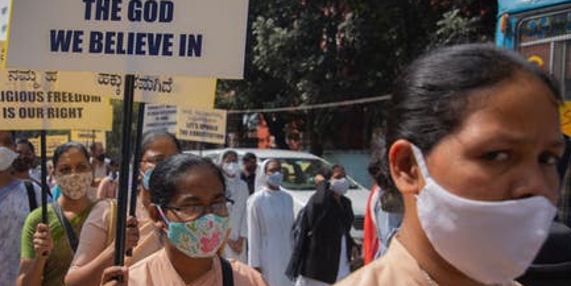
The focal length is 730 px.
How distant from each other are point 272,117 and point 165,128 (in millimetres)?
16582

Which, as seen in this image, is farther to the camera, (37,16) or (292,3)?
(292,3)

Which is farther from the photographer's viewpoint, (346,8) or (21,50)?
(346,8)

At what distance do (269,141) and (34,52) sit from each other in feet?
95.3

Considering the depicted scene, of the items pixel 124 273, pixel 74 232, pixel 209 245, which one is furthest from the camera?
pixel 74 232

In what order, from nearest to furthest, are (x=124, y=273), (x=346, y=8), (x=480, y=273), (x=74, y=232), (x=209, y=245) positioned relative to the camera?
(x=480, y=273)
(x=124, y=273)
(x=209, y=245)
(x=74, y=232)
(x=346, y=8)

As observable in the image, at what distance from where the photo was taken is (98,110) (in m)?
4.99

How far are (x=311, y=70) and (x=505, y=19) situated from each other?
13127mm

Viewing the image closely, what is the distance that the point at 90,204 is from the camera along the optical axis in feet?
13.5

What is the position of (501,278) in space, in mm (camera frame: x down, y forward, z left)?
(258, 1400, -410)

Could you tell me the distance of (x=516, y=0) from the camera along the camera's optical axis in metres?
7.21

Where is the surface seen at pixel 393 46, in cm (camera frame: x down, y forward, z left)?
(-258, 1964, -289)

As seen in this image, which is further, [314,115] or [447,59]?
[314,115]

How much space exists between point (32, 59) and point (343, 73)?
1857cm

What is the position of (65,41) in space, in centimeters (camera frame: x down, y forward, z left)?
(-40, 281, 86)

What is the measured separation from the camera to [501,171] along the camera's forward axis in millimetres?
1338

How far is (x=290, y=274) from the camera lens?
768 cm

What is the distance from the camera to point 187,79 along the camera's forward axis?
4.58 metres

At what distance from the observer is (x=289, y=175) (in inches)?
557

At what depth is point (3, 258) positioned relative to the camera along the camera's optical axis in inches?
169

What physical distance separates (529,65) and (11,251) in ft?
12.0

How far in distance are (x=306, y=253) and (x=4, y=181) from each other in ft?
12.5

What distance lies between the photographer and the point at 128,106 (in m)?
2.52
